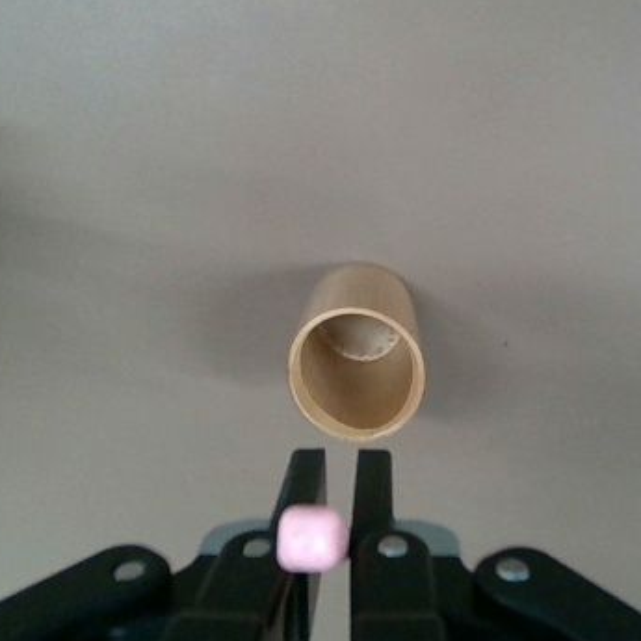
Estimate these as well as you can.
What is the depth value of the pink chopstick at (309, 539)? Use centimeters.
12.0

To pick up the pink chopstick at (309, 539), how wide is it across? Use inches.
0.5

